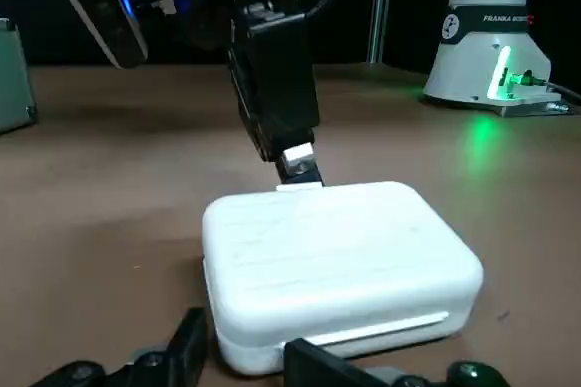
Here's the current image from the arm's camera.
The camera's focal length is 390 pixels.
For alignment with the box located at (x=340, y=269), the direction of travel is right.
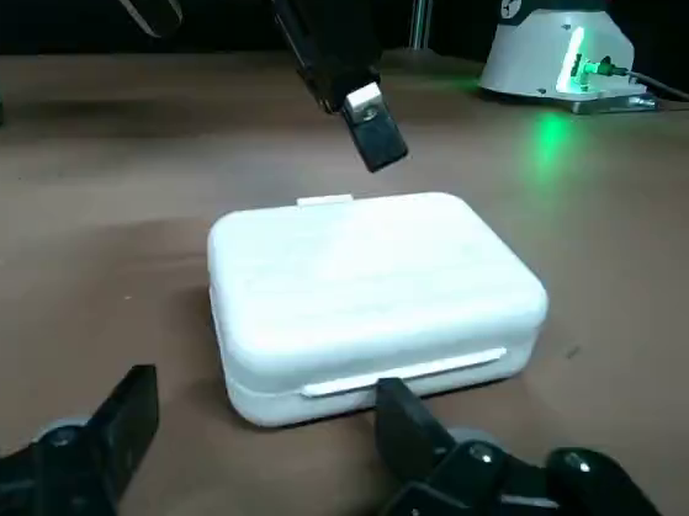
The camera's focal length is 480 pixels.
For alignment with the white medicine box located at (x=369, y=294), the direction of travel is right.
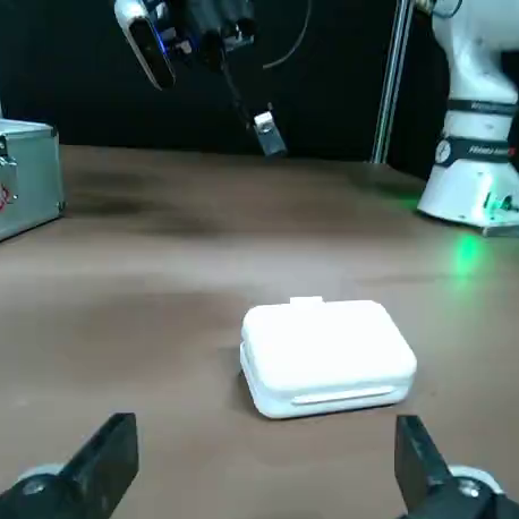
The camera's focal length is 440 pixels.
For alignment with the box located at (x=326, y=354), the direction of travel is right.
